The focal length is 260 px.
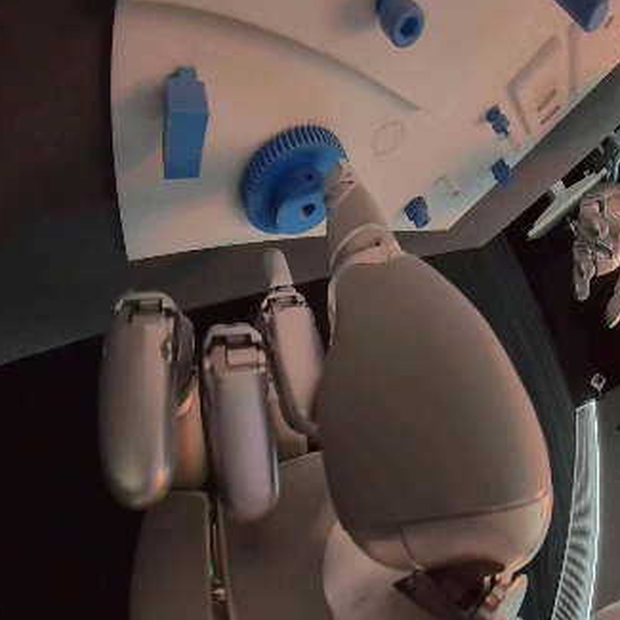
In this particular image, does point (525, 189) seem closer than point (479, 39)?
No

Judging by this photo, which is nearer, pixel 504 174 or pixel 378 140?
pixel 378 140

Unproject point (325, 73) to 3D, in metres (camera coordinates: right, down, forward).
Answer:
(0.004, -0.080, 0.091)

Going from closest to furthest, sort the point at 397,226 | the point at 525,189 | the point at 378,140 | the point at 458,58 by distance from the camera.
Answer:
the point at 458,58, the point at 378,140, the point at 397,226, the point at 525,189

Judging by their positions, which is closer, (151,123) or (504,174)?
(151,123)

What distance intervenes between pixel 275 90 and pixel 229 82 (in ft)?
0.07

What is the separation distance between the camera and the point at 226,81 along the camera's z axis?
7.9cm

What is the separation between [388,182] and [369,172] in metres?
0.03

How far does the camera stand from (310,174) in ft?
0.38

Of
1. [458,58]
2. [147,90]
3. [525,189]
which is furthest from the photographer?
[525,189]

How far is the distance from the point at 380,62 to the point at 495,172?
0.23 meters

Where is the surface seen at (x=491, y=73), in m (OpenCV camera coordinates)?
(0.112, -0.123, 0.110)

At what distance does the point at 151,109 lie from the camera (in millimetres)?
75

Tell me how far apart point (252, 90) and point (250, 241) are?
0.10 metres

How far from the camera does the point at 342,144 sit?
0.13 m

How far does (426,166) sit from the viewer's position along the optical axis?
0.18 meters

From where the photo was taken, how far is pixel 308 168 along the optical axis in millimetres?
117

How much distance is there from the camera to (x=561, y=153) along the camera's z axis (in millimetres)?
271

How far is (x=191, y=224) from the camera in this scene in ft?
0.45

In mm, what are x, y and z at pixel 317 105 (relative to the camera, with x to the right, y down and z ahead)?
(2, -76, 105)

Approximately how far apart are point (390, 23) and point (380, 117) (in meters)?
0.07

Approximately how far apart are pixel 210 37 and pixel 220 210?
8.1 cm

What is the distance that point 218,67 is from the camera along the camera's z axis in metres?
0.07
